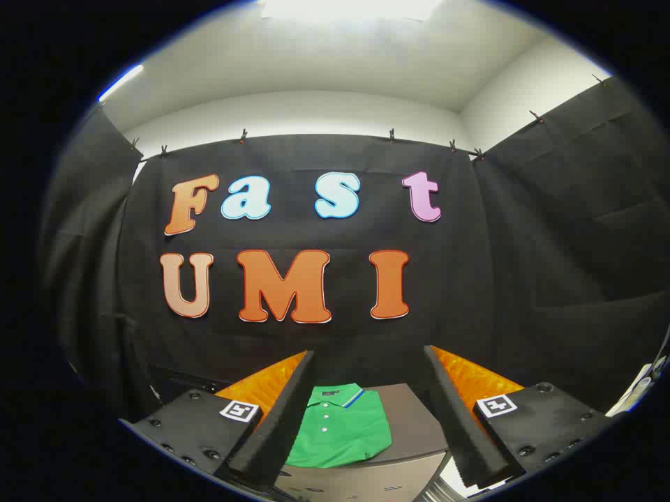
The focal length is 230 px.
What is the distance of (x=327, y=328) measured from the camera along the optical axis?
0.85 m

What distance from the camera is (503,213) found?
0.95 metres

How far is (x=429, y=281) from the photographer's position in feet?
3.04

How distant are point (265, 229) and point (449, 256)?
839 mm

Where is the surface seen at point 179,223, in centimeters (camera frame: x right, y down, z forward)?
(-77.0, -16.1, 92.7)

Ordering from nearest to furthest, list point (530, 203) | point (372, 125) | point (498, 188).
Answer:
1. point (530, 203)
2. point (498, 188)
3. point (372, 125)

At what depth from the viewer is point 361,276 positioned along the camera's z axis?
35.88 inches

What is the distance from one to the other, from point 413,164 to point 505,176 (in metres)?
0.54

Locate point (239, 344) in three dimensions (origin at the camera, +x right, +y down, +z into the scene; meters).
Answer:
(-0.403, 0.422, 0.805)

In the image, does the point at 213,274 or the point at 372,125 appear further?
the point at 372,125

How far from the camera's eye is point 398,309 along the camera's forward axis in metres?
0.89

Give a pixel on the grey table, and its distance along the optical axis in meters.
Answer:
[415,417], 0.291 meters

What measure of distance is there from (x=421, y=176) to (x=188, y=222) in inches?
47.05

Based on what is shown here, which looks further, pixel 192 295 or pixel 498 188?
pixel 498 188

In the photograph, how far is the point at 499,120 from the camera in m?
1.12

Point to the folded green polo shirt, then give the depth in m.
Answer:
(338, 429), 0.280 m

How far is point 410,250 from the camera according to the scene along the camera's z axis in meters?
0.96

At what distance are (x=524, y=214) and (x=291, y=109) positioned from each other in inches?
69.04

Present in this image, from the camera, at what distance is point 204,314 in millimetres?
821
